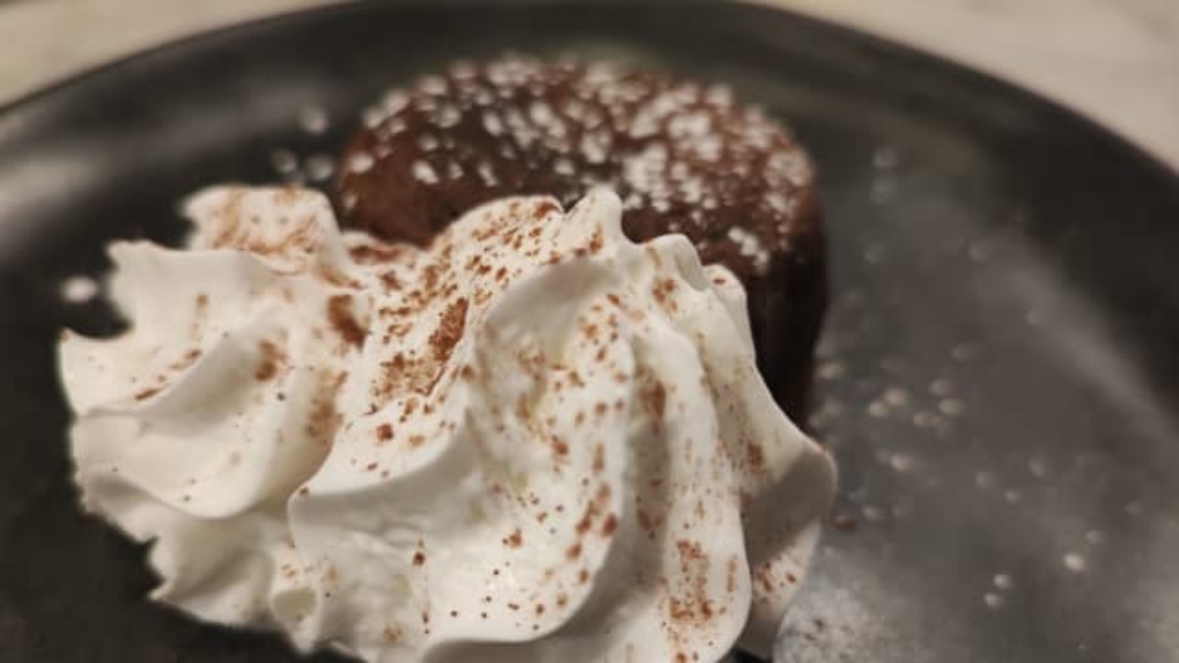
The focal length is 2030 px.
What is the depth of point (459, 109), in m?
0.303
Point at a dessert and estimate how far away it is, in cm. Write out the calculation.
Pixel: (623, 153)
Edge pixels: (373, 109), (822, 242)
Size in the image = sqrt((822 - 373)^2 + (242 - 109)^2) = 468 px
Physical size: about 6.8 cm
Distance = focal length * physical size / size in the image = 2030 * 6.8 / 468 = 29.5 cm
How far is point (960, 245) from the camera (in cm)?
32.2
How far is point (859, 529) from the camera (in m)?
0.277
